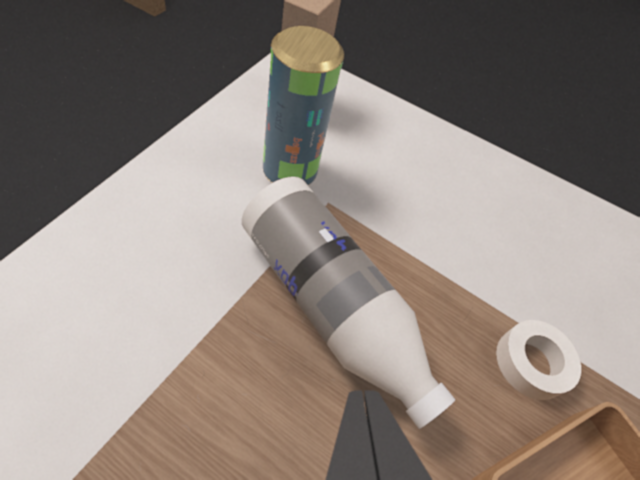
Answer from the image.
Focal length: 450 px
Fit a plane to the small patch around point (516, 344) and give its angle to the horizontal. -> 0°
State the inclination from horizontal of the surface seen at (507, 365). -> 90°
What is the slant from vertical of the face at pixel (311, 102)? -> 0°
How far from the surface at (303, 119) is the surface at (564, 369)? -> 274 millimeters
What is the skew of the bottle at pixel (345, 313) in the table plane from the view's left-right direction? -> 54°
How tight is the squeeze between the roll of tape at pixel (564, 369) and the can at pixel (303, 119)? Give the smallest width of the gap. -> 213 millimeters
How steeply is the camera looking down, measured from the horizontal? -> 54°
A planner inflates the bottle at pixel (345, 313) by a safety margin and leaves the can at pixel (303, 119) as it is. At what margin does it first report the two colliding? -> 27 millimeters
